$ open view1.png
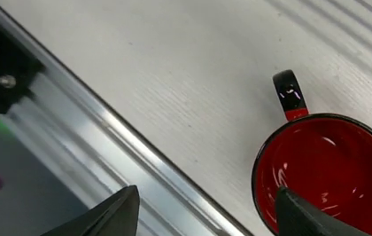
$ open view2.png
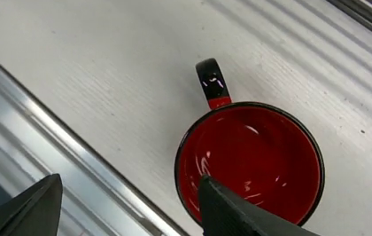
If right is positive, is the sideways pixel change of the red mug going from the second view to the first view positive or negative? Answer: positive
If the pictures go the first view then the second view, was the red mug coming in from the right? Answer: yes
